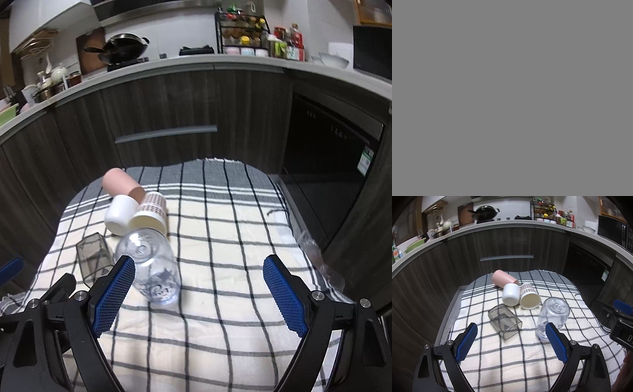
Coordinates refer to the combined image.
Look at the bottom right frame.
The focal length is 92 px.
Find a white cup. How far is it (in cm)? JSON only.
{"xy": [510, 294], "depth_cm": 31.4}
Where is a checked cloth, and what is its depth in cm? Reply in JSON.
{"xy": [512, 354], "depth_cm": 22.1}
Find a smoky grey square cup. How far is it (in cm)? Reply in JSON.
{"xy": [505, 322], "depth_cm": 23.9}
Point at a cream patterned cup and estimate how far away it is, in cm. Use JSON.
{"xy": [530, 297], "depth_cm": 30.6}
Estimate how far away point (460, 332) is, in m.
0.267
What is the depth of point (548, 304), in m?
0.188
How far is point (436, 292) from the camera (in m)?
0.667
